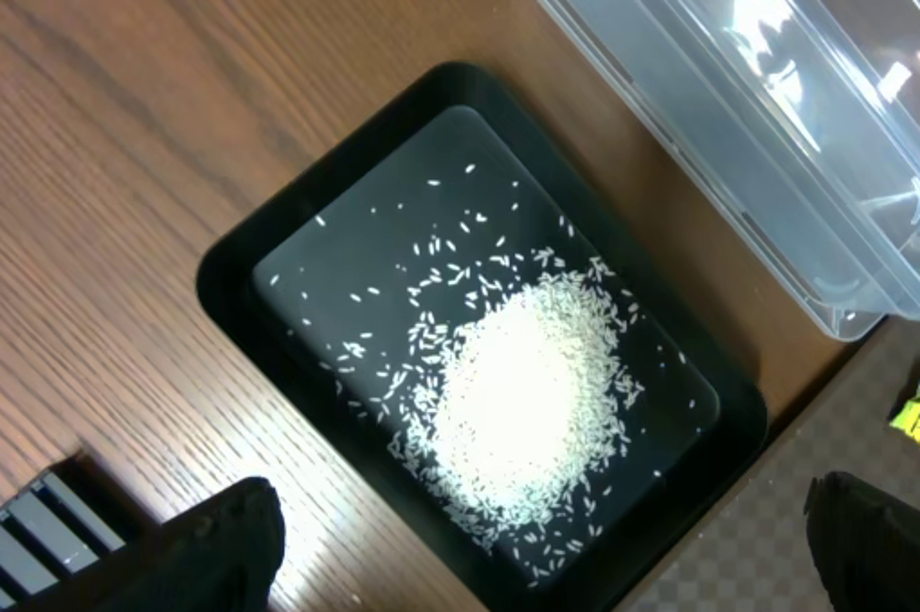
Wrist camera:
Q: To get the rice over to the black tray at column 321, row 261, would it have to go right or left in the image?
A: left
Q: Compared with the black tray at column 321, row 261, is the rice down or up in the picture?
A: down
